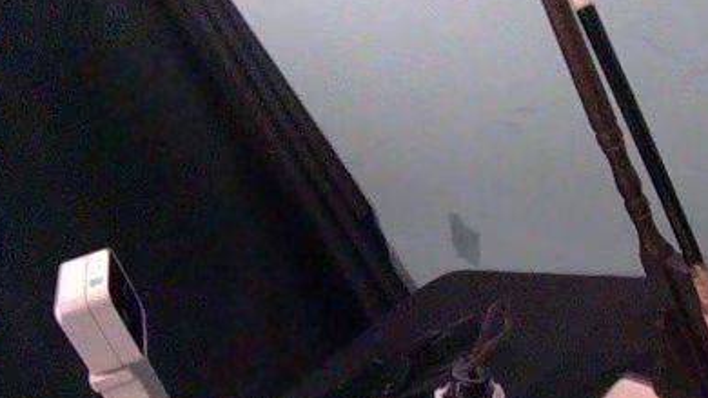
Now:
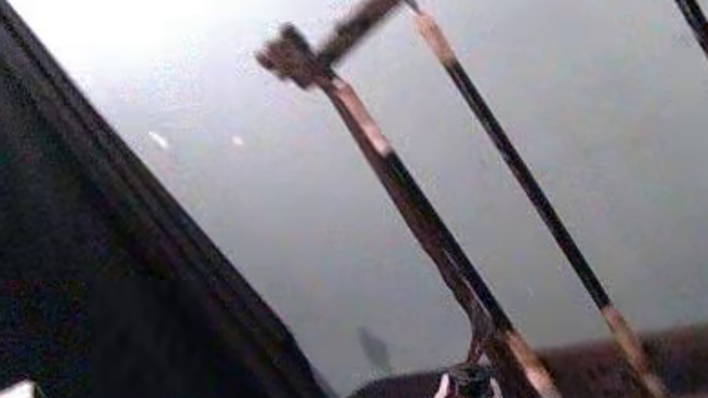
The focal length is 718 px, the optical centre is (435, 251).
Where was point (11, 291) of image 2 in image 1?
[85, 126]
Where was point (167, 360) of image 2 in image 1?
[242, 221]
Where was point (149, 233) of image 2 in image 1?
[233, 80]
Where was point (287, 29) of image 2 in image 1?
out of view
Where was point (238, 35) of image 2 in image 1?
out of view
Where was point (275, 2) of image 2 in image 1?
out of view
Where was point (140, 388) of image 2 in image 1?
[212, 246]
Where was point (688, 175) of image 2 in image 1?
out of view
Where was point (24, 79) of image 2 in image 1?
out of view
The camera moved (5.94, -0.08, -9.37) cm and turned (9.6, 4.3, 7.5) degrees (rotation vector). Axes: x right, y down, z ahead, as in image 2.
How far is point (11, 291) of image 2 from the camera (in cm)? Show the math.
Match in image 1: (85, 126)
Lens distortion: small
With the camera's turn undone = (85, 126) rotated by (-9.6, -4.3, -7.5) degrees = (14, 296)
Disparity in y = 296 - 291 = 5 px, too small to triangulate
Depth ≈ 94.1 cm
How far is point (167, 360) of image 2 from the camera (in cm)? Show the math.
Match in image 1: (242, 221)
Lens distortion: small
With the camera's turn undone = (242, 221) rotated by (-9.6, -4.3, -7.5) degrees = (186, 372)
Disparity in x = 186 - 167 = 19 px
Pixels from centre = 186 - 435 = -249 px
Depth = (focal length * move right - pixels from centre * move ahead) / disparity = (718 * 5.94 - (-249) * (-9.37)) / 19 = (4264.92 - 2333.13) / 19 = 1931.79 / 19 = 101.7 cm
